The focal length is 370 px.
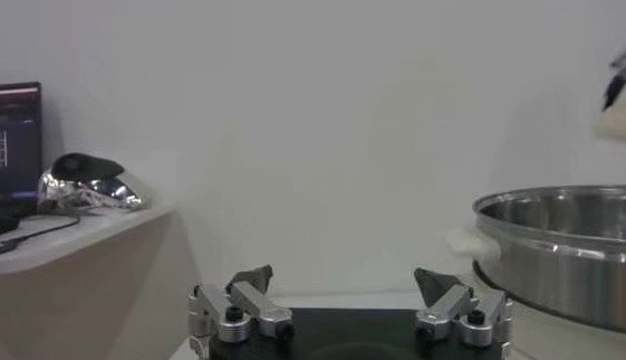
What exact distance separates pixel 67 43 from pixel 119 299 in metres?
0.53

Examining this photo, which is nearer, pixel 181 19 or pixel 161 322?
pixel 181 19

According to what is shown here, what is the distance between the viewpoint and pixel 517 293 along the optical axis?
34.1 centimetres

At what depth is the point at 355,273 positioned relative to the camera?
72.3cm

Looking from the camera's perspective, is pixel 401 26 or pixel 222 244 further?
pixel 222 244

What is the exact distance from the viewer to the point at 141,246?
776 mm

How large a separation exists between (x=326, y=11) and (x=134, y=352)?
81.1cm

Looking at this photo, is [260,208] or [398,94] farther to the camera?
[260,208]

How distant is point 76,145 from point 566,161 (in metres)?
0.95

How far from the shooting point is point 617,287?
271 millimetres

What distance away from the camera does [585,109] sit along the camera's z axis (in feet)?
2.05

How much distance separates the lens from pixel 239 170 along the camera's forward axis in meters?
0.73

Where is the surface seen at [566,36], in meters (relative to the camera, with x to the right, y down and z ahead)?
(0.441, -0.249, 0.614)

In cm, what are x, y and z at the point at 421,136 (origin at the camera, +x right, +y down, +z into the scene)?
(20.1, -7.9, 67.1)

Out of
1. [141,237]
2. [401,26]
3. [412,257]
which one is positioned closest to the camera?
[401,26]

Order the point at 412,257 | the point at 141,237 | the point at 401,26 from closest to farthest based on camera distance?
the point at 401,26 < the point at 412,257 < the point at 141,237

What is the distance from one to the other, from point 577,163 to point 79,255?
1002 millimetres

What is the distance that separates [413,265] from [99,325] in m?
0.69

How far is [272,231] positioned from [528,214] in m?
0.45

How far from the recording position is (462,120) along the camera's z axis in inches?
25.84

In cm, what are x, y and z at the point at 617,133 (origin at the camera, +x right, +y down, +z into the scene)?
(37.4, -5.7, 42.8)

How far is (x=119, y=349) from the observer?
32.13 inches

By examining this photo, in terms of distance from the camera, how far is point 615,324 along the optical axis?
0.905 ft
